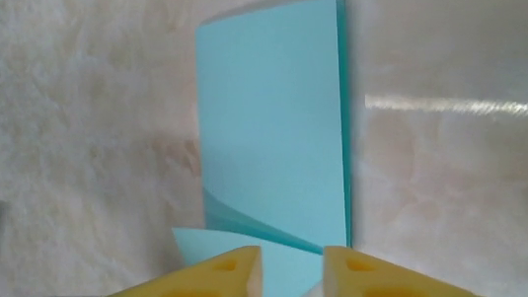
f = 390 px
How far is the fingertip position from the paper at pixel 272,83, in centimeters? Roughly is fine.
10

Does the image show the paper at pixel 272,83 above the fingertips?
yes

